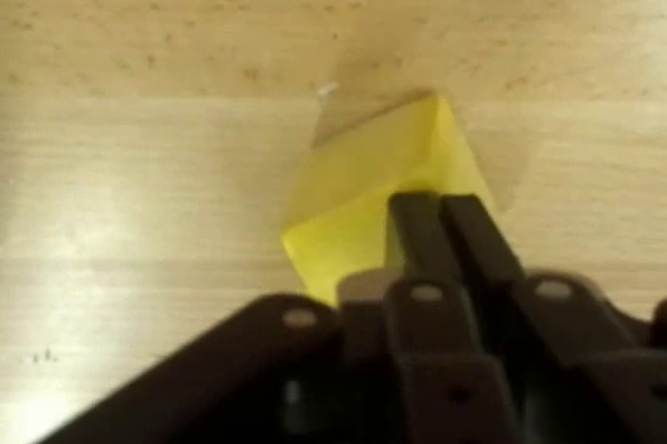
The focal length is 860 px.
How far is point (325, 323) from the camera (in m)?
0.119
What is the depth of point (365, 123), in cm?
19.6
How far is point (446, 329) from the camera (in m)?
0.118
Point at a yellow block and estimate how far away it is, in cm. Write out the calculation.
Position in the image: (341, 203)
Endpoints: (283, 247), (467, 140)
Size in pixels = sqrt((467 - 283)^2 + (247 - 140)^2) = 213 px
Physical size: about 4.6 cm
Depth = focal length * physical size / size in pixels = 860 * 4.6 / 213 = 18.6 cm
